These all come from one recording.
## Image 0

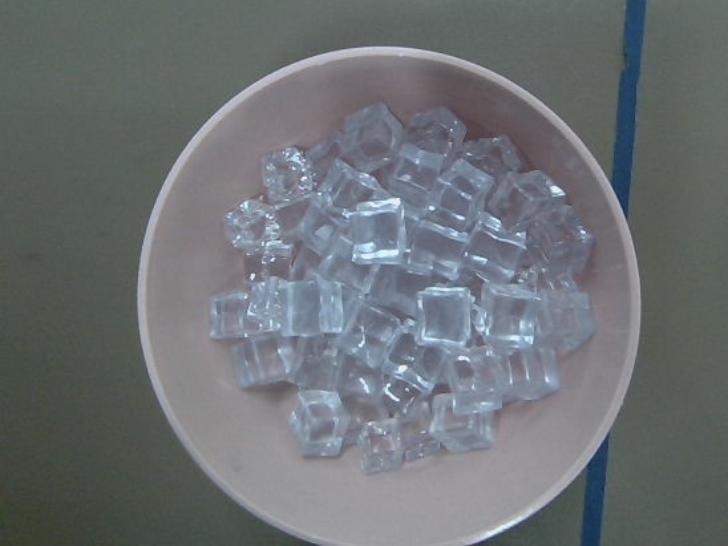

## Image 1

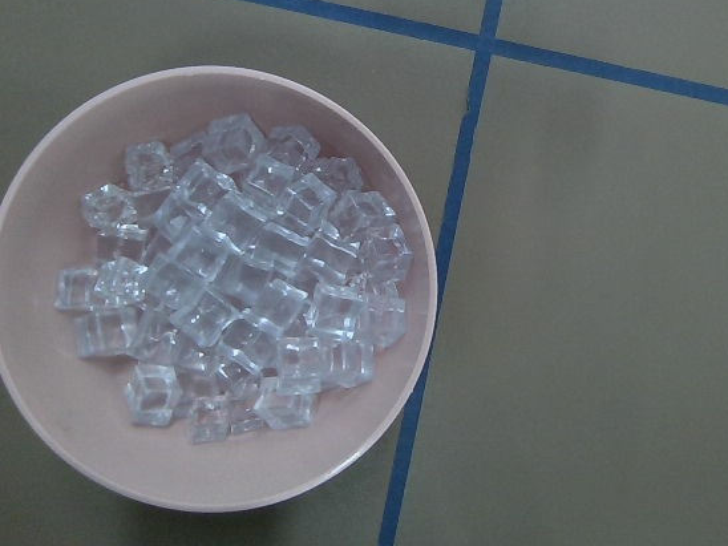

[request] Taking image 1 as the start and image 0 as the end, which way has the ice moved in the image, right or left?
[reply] right
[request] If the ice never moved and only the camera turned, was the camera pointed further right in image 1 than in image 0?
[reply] yes
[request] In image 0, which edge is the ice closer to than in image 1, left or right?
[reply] right
